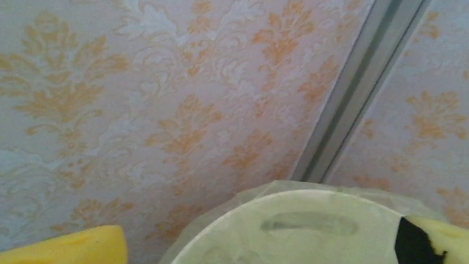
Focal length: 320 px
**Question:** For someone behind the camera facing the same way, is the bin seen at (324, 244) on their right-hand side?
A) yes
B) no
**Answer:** A

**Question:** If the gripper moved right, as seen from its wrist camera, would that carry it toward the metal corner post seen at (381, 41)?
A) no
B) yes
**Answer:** B

